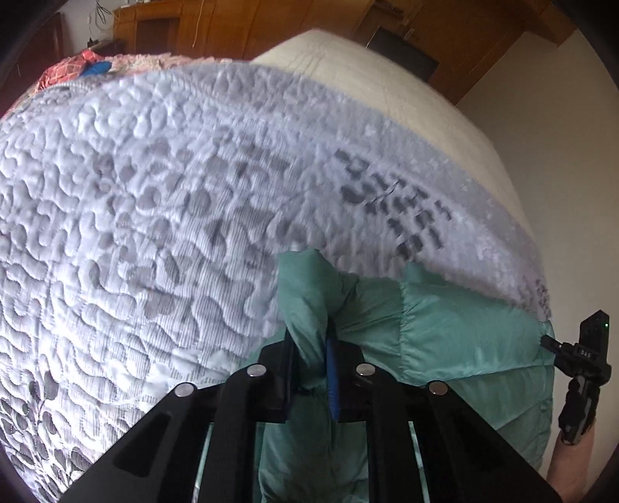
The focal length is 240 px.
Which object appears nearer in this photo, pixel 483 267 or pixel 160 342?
pixel 160 342

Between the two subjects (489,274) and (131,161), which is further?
(489,274)

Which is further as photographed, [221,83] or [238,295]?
[221,83]

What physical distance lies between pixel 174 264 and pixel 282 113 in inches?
8.72

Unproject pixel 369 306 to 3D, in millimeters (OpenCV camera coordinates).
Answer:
(43, 30, 161)

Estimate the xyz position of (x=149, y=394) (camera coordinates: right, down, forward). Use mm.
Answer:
(-102, 83, 108)

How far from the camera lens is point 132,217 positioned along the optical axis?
14.8 centimetres

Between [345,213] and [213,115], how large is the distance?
0.607 ft

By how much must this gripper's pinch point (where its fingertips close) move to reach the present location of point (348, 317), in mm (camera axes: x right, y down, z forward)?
(26, 1, 22)

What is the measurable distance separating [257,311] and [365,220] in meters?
0.138

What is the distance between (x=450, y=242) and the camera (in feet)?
0.904

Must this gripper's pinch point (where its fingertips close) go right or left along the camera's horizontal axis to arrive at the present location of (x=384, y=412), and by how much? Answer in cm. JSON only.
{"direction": "right", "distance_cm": 2.1}

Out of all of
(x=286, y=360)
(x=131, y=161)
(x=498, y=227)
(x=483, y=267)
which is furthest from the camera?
(x=498, y=227)

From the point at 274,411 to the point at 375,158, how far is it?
0.301 metres

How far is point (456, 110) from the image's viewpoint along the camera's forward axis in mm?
776

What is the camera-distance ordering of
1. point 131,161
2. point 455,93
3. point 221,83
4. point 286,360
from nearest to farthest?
point 286,360 → point 131,161 → point 221,83 → point 455,93

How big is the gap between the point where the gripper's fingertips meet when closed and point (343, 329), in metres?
0.031

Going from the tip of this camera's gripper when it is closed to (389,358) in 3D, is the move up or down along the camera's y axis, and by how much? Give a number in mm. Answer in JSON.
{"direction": "down", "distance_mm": 33}

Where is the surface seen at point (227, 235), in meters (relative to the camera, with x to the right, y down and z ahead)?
(-0.063, -0.022, 0.174)

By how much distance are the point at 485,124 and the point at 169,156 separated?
7.689 ft

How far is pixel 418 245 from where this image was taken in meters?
0.247

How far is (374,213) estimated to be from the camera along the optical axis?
23.8 cm

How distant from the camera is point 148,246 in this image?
5.77 inches

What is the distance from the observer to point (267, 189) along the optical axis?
20.2 cm

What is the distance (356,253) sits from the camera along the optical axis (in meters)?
0.211

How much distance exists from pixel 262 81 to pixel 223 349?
0.319m

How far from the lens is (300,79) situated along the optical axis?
28.4 centimetres
